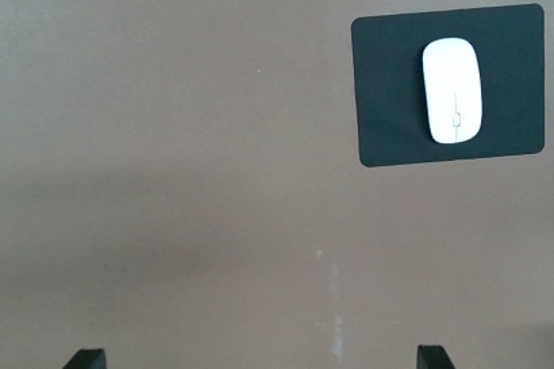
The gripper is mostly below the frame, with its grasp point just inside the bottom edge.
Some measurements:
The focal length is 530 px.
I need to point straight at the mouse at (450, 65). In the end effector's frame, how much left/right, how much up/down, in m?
0.170 m right, 0.125 m up

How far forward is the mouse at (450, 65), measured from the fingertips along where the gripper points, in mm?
396 mm

